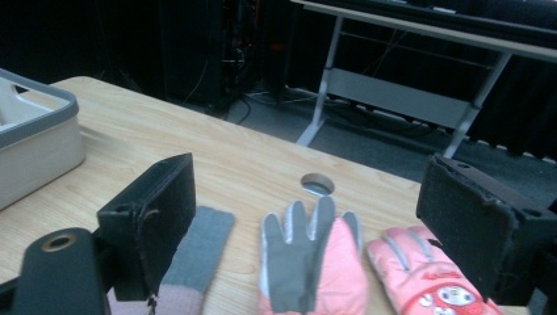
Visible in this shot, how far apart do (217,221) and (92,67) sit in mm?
1387

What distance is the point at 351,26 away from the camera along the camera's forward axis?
65.02 inches

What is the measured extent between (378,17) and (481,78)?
94.6 cm

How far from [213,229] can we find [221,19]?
1321 millimetres

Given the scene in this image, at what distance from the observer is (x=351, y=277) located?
245 millimetres

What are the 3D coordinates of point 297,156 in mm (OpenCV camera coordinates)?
(32, 0, 466)

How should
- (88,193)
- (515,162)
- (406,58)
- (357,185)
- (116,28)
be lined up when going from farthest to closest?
(515,162), (406,58), (116,28), (357,185), (88,193)

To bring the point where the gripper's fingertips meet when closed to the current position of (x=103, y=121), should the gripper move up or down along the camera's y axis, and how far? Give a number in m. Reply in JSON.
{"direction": "up", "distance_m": 0.066}

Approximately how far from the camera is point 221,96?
66.12 inches

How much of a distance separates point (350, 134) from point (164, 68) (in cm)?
111.0

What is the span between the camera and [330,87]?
161.3 cm

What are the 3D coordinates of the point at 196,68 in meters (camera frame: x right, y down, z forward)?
(-0.424, -0.459, 1.481)

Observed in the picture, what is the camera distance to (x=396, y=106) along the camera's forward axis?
1518 mm

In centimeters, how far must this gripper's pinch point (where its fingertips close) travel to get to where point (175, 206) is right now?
5.0

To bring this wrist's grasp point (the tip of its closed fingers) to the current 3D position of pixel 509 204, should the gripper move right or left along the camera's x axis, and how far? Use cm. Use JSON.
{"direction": "right", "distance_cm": 4.3}

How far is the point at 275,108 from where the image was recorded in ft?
6.38

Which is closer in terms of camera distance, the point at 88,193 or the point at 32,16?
the point at 88,193

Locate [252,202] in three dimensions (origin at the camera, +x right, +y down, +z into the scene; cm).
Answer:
(-3.2, 5.9, 36.9)

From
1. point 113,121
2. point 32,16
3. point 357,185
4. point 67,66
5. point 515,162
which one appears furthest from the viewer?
point 515,162

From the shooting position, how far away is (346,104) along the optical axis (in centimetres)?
212.0

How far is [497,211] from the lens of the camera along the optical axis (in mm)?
64

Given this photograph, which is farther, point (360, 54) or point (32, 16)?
point (360, 54)

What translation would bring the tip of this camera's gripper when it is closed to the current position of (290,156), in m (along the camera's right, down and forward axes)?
(0.012, -0.007, 0.351)

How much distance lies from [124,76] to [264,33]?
0.95 m

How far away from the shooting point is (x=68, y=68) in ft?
4.10

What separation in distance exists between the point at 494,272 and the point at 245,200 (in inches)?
12.61

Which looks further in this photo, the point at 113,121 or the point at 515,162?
the point at 515,162
